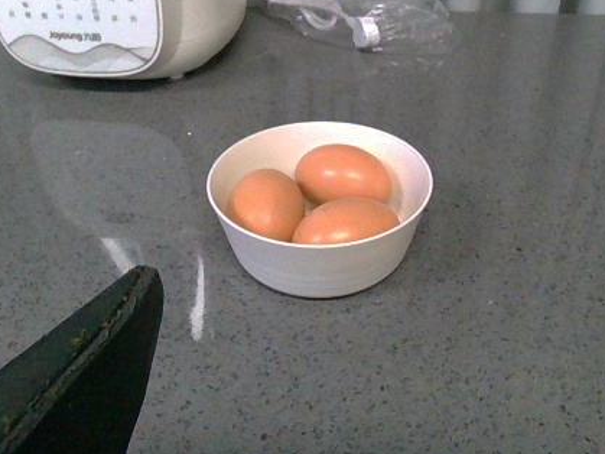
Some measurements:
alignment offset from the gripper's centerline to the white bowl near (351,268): left by 0.002 metres, then down by 0.114 metres
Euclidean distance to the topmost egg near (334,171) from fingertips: 0.228 metres
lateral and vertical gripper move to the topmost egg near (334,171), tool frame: left by 0.011 metres, then down by 0.103 metres
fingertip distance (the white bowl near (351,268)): 0.175 metres
